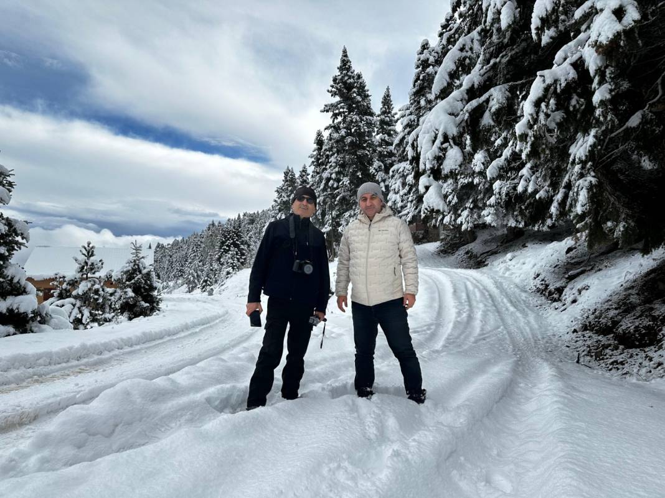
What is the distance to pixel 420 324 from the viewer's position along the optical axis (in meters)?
8.55

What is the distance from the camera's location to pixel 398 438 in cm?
279

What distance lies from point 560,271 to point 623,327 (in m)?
7.45

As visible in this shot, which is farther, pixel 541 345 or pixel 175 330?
pixel 175 330

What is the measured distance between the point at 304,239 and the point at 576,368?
202 inches

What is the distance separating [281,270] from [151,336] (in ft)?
22.3

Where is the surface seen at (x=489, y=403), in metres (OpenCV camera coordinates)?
(1.62, 1.60, 3.76)

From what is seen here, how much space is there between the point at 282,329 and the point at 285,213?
128 feet

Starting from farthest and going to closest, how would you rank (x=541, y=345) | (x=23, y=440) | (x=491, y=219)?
(x=491, y=219) > (x=541, y=345) > (x=23, y=440)

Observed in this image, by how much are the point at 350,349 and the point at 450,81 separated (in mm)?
4782

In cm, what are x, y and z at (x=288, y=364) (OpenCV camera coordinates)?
(-45, 117, 370)

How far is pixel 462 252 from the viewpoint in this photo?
84.3 ft

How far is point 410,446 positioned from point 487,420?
1192 mm

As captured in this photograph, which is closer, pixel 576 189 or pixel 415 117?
pixel 576 189

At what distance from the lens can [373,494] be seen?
2.09m

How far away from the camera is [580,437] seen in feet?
9.43

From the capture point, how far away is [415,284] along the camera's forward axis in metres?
3.73

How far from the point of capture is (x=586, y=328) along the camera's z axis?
8070 millimetres

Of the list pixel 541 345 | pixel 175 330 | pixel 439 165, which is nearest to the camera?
pixel 439 165

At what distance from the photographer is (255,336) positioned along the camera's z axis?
8398mm

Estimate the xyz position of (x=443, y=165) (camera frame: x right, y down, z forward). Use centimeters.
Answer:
(166, -124, 540)

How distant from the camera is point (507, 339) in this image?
7770 mm
